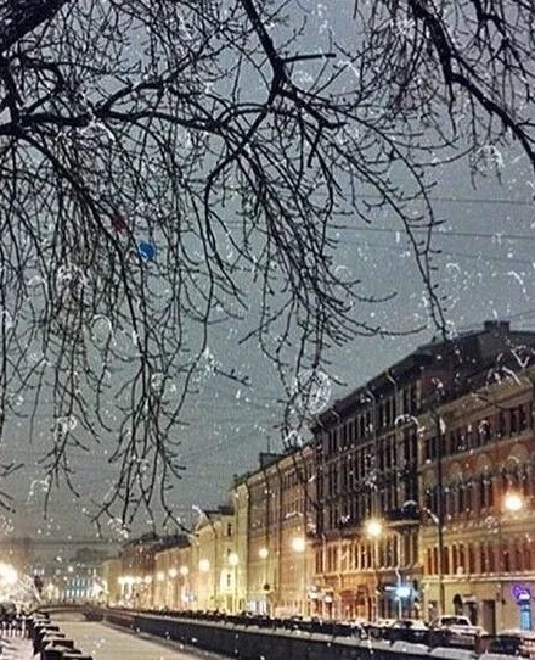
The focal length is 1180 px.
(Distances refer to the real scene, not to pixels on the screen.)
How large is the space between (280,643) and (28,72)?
111 ft

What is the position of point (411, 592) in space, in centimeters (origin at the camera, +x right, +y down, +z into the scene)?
(940, 1716, 7794)

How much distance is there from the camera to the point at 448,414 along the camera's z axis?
79626 millimetres

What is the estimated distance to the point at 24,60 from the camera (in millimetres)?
9546

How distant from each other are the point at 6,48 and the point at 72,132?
5.44 ft

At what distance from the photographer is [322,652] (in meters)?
36.4

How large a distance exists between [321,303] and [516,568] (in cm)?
6250

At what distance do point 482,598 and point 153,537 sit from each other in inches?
2533

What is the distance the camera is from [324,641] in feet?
120

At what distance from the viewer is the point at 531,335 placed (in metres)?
79.9

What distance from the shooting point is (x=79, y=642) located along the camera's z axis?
51.9m

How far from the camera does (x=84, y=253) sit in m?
10.1

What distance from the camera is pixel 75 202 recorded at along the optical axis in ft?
33.2

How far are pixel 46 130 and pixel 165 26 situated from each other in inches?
54.0

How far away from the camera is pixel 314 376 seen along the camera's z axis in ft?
27.8

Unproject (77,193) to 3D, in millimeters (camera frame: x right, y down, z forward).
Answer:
(-1617, -1162, 9931)

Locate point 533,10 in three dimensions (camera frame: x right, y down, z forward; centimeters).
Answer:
(194, -234, 874)

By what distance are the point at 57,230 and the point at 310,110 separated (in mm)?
2414
